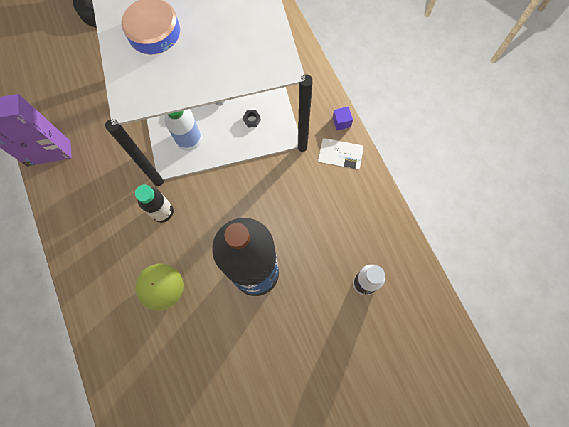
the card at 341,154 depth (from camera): 914 millimetres
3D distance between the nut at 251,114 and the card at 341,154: 205 millimetres
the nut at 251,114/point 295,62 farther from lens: The nut at 251,114
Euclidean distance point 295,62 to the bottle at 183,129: 260 millimetres
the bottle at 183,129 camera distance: 833 millimetres
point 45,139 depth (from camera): 835 millimetres
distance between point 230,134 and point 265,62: 254 millimetres
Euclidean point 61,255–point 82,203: 108 millimetres
